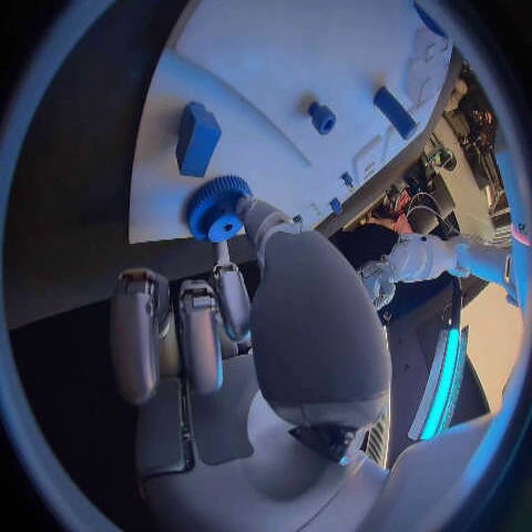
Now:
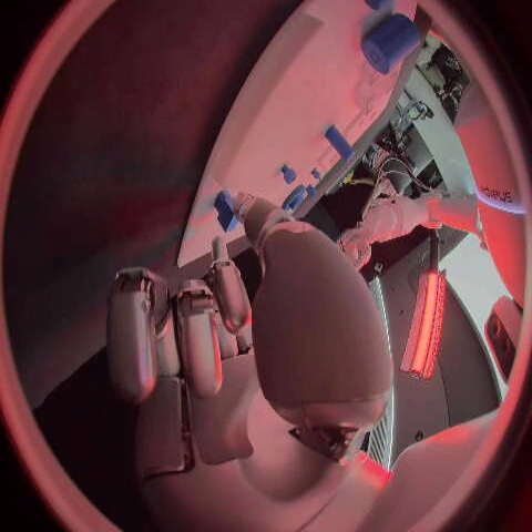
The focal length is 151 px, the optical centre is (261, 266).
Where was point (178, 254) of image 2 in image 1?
[135, 220]
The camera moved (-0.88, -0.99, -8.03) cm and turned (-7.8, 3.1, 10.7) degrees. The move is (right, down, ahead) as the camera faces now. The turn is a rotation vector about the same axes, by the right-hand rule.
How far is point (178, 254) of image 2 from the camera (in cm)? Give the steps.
Match in image 1: (135, 220)
Lens distortion: too large to triangulate
Depth by eye: about 16.1 cm
